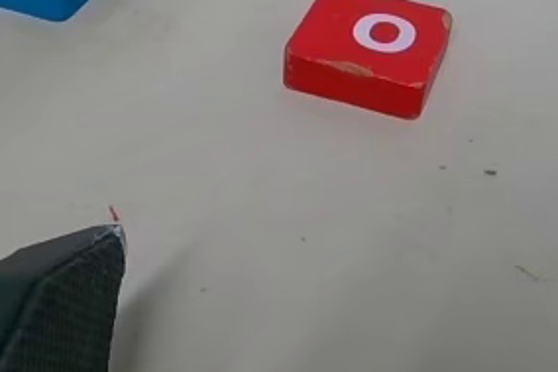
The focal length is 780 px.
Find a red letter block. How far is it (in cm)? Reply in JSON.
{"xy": [362, 48], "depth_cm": 15.8}
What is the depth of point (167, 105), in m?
0.155
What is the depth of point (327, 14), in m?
0.166
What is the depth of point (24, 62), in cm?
16.4
